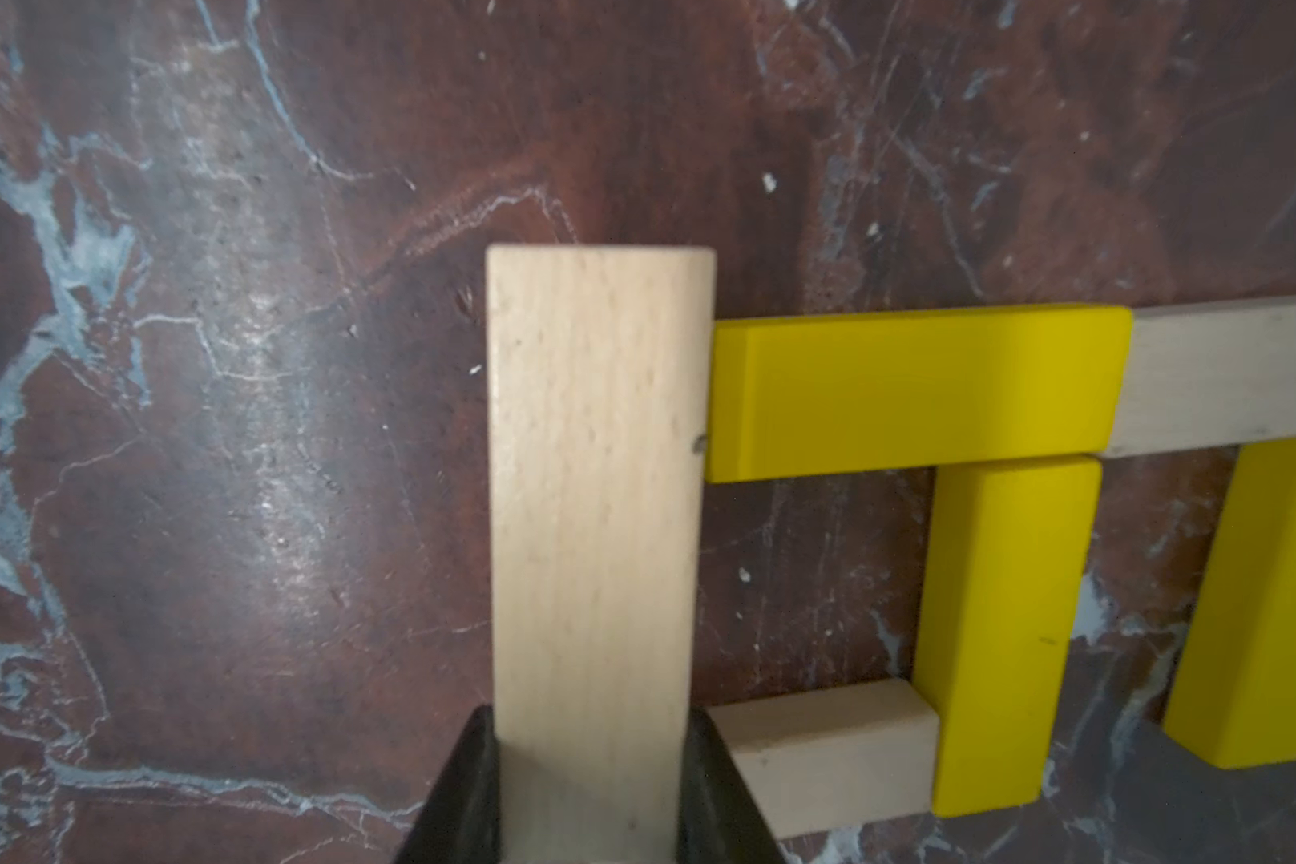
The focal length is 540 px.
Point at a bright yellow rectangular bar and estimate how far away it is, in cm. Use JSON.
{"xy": [1011, 529], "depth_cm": 12.3}
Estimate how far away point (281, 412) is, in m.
0.112
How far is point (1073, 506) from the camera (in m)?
0.124
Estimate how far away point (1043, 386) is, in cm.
11.5
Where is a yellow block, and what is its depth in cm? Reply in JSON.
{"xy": [898, 389], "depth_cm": 11.1}
